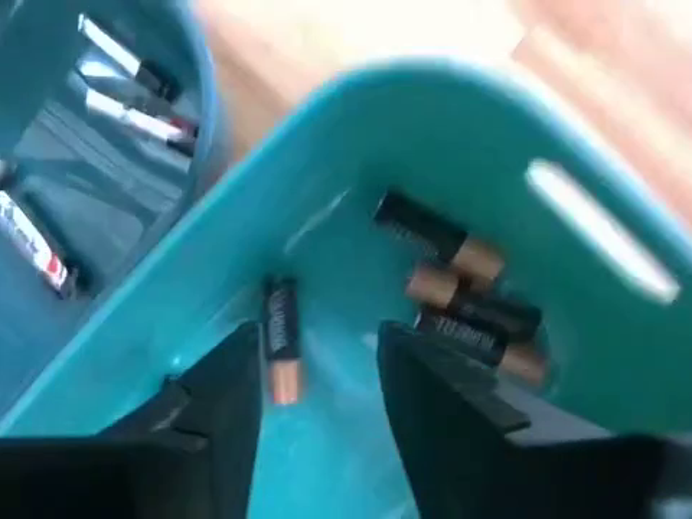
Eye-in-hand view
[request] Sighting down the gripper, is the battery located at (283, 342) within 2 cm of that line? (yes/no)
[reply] No.
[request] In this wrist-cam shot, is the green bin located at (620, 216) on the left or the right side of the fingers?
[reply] It's right for the green bin located at (620, 216).
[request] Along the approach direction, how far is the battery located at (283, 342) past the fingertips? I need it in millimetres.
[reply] About 62 mm.
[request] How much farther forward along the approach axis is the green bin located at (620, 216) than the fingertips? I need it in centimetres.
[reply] 1.0 cm ahead.
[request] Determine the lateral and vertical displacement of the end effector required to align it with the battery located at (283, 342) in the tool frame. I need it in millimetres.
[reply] The sideways and vertical offset from the gripper's axis to the battery located at (283, 342) is 10 mm left and 37 mm down.
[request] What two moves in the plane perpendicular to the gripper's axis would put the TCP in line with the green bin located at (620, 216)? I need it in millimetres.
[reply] The gripper should go 69 mm right and 27 mm up.
